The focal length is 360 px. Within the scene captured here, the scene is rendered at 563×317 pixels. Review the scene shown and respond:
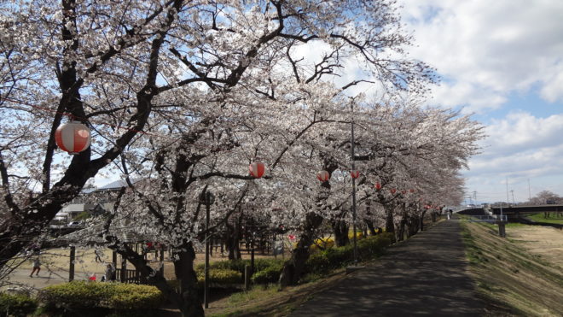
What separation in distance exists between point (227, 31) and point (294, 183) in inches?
186

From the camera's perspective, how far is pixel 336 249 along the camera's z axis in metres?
16.7

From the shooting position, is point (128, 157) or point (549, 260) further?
point (549, 260)

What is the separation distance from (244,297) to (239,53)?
9.48 metres

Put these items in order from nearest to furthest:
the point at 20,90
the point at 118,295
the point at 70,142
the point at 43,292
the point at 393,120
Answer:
1. the point at 43,292
2. the point at 70,142
3. the point at 20,90
4. the point at 118,295
5. the point at 393,120

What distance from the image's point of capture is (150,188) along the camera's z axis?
9.20m

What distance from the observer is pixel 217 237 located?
2295 cm

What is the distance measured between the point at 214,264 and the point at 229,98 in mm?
11902

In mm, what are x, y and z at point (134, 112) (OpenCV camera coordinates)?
(-3318, -1039, 8156)

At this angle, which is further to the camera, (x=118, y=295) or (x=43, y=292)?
(x=118, y=295)

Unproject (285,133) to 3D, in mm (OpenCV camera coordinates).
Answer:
(98, -633, 9258)

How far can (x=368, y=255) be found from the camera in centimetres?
1695

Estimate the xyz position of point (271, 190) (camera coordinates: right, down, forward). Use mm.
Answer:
(-296, 978, 10914)

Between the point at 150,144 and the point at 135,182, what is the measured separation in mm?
1060

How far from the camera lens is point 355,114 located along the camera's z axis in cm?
1212

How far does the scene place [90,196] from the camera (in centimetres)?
948

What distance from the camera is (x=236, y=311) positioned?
10.6 meters

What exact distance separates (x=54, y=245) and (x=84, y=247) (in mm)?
983

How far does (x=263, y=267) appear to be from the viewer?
55.8 ft

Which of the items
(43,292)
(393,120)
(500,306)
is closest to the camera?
(43,292)

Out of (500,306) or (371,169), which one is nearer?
(500,306)

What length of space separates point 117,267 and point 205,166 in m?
9.03

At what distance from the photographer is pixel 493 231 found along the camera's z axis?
56.2m
